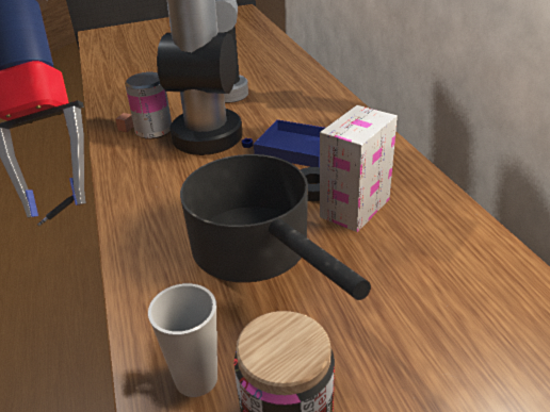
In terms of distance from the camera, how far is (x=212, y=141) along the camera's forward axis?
3.167 ft

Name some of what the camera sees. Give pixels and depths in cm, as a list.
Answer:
- can (148, 105): 99.9 cm
- cup (192, 345): 52.0 cm
- pot (252, 202): 83.7 cm
- jar (285, 383): 43.7 cm

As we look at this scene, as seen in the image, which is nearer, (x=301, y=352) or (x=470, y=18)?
(x=301, y=352)

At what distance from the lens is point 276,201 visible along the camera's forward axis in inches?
32.40

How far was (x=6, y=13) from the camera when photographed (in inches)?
21.29

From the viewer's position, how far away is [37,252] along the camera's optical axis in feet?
6.251

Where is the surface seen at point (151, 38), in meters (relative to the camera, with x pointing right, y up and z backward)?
(-0.350, 0.474, -1.524)

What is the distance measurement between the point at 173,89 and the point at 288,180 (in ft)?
1.002

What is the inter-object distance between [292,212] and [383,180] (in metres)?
0.188

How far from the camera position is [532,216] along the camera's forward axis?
0.902 meters

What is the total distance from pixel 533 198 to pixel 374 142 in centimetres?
32.6

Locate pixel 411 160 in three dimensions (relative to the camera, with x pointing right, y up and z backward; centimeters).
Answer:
(23.1, 7.8, -93.8)

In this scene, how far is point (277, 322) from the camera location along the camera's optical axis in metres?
0.489

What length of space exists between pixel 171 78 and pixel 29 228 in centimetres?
137.2

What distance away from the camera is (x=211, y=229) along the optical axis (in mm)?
670

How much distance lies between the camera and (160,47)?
0.908 meters

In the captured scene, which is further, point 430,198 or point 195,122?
point 195,122
